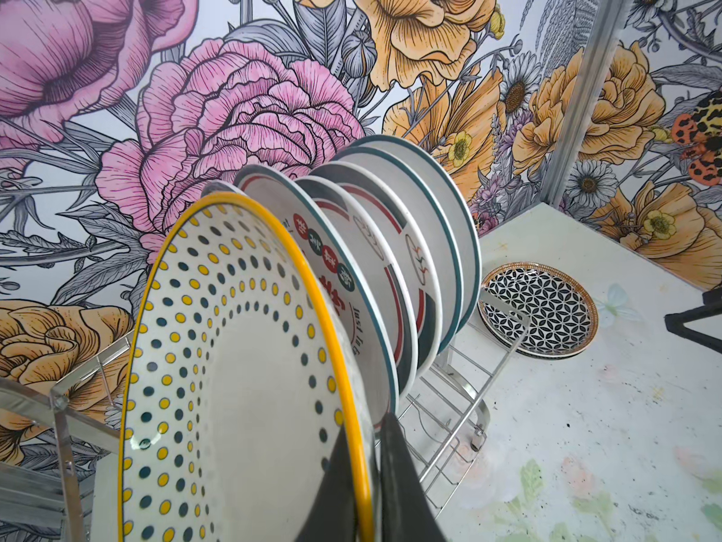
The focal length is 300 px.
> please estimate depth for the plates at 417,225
About 19.1 cm
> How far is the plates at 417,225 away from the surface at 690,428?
About 57.5 cm
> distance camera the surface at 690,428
About 44.4 cm
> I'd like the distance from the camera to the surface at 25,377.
About 41.1 cm
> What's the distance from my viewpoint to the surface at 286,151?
About 41.6 cm
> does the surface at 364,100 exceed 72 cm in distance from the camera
No
